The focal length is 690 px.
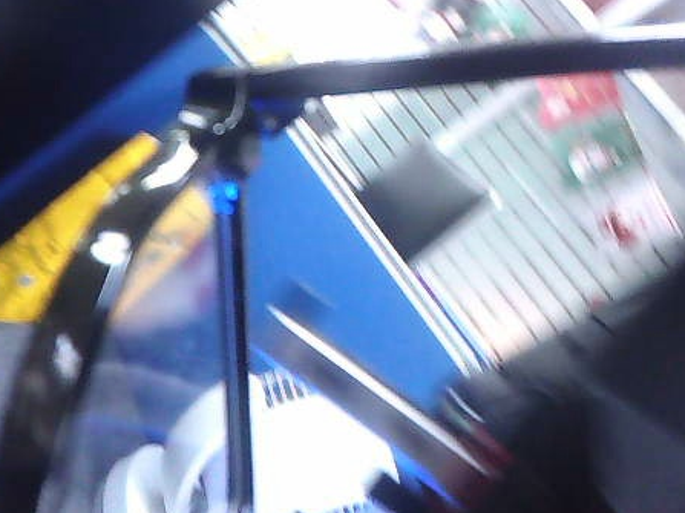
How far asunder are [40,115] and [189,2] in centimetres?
13.9

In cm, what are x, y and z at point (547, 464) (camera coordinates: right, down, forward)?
(3.9, 3.9, 13.4)

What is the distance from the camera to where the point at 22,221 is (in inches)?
33.42

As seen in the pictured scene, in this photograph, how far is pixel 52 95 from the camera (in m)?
0.495

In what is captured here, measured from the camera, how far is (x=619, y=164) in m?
1.877

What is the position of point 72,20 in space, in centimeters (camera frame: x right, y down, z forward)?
(-17.1, -15.0, 43.3)

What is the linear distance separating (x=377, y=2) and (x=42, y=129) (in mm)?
1702

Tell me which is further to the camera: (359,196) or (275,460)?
(359,196)

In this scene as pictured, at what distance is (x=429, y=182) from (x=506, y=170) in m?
1.030

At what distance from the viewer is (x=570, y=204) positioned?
6.192 ft

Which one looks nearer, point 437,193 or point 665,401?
point 665,401

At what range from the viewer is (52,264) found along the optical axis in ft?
2.448

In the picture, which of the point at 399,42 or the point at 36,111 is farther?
the point at 399,42

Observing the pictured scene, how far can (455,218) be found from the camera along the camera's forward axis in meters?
0.883

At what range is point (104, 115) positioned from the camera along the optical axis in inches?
30.53

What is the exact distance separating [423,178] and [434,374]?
12.45 inches

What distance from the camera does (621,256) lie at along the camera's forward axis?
184.9 cm
